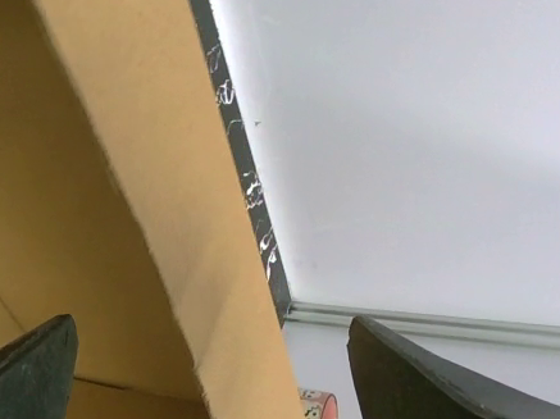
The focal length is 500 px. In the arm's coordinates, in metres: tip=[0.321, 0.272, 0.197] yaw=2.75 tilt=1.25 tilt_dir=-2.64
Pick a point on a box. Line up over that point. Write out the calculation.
Box: at (18, 163)
Where the gripper would land: (192, 321)
Gap right in the image ≈ 0.017 m (as if seen from straight overhead; perspective puts the point's pixel left of the landing spot)
Gap up in the image ≈ 0.057 m
Image right, in the arm's axes = (cos(yaw), sin(yaw)) = (cos(2.75), sin(2.75)) = (-0.924, 0.382)
Image up, in the arm's axes = (-sin(yaw), cos(yaw)) = (-0.382, -0.924)
Move = gap right × image right + gap up × image up = 0.017 × (-0.924, 0.382) + 0.057 × (-0.382, -0.924) = (-0.037, -0.046) m
Goal = tip + move = (0.321, 0.272) + (-0.037, -0.046) = (0.284, 0.226) m
Length of the move = √((-0.037)² + (-0.046)²) = 0.059 m
Lined up already (within 0.02 m)? 0.059 ≥ 0.02, so no
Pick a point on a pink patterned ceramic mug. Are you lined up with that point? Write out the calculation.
Pink patterned ceramic mug: at (319, 405)
Where the gripper would land: (192, 321)
Gap right in the image ≈ 0.381 m
Gap up in the image ≈ -0.151 m
Image right, in the arm's axes = (cos(yaw), sin(yaw)) = (cos(2.75), sin(2.75)) = (-0.924, 0.382)
Image up, in the arm's axes = (-sin(yaw), cos(yaw)) = (-0.382, -0.924)
Move = gap right × image right + gap up × image up = 0.381 × (-0.924, 0.382) + (-0.151) × (-0.382, -0.924) = (-0.294, 0.285) m
Goal = tip + move = (0.321, 0.272) + (-0.294, 0.285) = (0.027, 0.557) m
Length of the move = √((-0.294)² + 0.285²) = 0.409 m
Lined up (within 0.02 m)? 0.409 ≥ 0.02, so no
